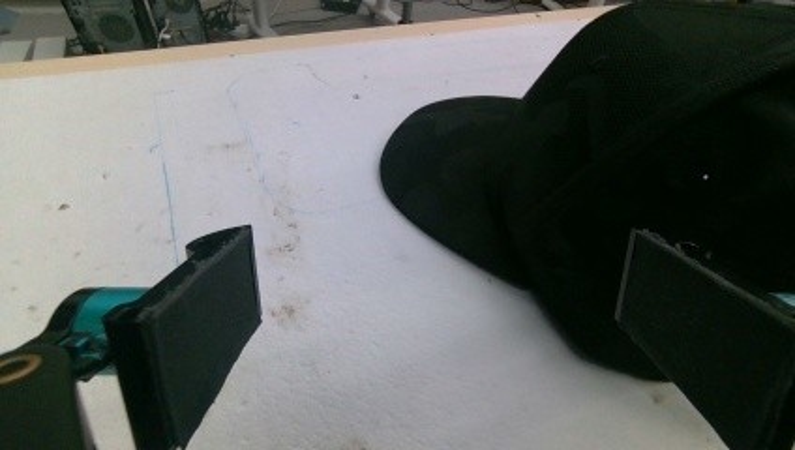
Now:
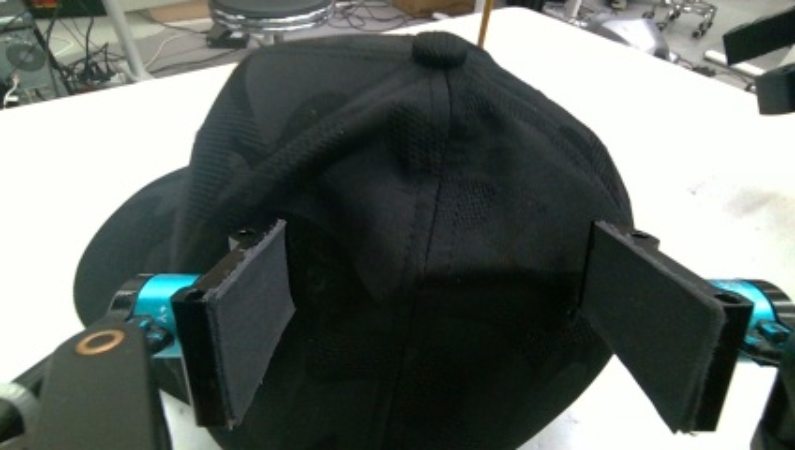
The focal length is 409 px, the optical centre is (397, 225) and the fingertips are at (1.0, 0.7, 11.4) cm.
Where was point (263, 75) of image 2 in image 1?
[661, 22]
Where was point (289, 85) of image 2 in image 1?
[692, 35]
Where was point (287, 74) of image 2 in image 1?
[685, 27]
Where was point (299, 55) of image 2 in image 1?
[689, 14]
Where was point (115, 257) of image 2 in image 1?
[412, 160]
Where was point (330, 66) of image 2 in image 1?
[730, 24]
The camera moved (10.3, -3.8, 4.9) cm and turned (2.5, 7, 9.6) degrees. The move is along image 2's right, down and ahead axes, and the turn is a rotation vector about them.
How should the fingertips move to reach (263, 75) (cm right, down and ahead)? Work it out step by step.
Match in image 1: (661, 22)
Lens distortion: small
Corrected for the turn = (661, 22) rotated by (-2.5, -7, -9.6) degrees = (559, 22)
Parallax in x = 559 - 263 = 296 px
Pixels from centre = 559 - 397 = 162 px
Depth = (focal length * move right - pixels from centre * move ahead) / parallax = (409 * 10.3 - 162 * 4.9) / 296 = (4212.7 - 793.8) / 296 = 3418.9 / 296 = 11.6 cm
Right of the camera = (x - centre x) * depth / focal length = (263 - 397) * 11.6 / 409 = -3.8 cm
Down from the camera = (y - centre y) * depth / focal length = (75 - 225) * 11.6 / 409 = -4.3 cm
Offset = (right, down, depth) - fingertips = (-3.8, -4.3, 11.6) - (1.0, 0.7, 11.4) = (-4.8, -5.0, 0.2) cm
Would closing now pinch that exact spot? no
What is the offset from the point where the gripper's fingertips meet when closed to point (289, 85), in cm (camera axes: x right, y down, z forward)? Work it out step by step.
Match in image 1: (692, 35)
Lens distortion: small
Corrected for the turn = (692, 35) rotated by (-2.5, -7, -9.6) degrees = (587, 30)
Parallax in x = 587 - 289 = 298 px
Pixels from centre = 587 - 397 = 190 px
Depth = (focal length * move right - pixels from centre * move ahead) / parallax = (409 * 10.3 - 190 * 4.9) / 298 = (4212.7 - 931) / 298 = 3281.7 / 298 = 11.0 cm
Right of the camera = (x - centre x) * depth / focal length = (289 - 397) * 11.0 / 409 = -2.9 cm
Down from the camera = (y - centre y) * depth / focal length = (85 - 225) * 11.0 / 409 = -3.8 cm
Offset = (right, down, depth) - fingertips = (-2.9, -3.8, 11.0) - (1.0, 0.7, 11.4) = (-3.9, -4.5, -0.4) cm
Would closing now pinch that exact spot? no
